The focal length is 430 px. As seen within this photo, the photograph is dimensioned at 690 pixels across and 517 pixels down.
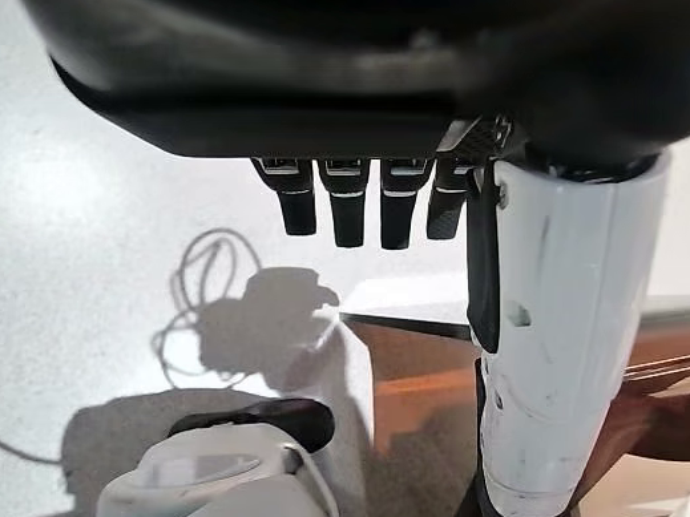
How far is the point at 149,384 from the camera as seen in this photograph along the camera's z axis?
492 mm

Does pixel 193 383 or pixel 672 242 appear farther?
pixel 672 242

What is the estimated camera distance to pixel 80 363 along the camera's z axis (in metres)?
0.48

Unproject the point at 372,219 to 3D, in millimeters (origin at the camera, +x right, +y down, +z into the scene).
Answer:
(39, -53, 598)

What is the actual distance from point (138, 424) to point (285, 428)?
15.6 centimetres

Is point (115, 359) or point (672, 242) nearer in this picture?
point (115, 359)

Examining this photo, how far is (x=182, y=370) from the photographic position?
50.2 centimetres

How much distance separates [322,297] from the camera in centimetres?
55.7

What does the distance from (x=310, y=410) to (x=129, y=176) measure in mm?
351

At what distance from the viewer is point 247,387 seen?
0.51m

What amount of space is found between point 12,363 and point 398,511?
460mm

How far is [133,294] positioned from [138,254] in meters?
0.05

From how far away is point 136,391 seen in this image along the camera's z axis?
0.49 m

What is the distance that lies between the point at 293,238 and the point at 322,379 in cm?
18.3

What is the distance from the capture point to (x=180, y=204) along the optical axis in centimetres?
54.3

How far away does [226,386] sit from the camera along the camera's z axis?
0.51 metres

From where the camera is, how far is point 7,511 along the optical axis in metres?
0.44

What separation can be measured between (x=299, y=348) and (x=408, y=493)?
0.23 m

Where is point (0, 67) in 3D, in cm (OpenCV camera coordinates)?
(-39.2, -21.8, 52.8)

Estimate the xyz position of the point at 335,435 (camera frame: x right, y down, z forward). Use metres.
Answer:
(-0.011, 0.217, 0.524)
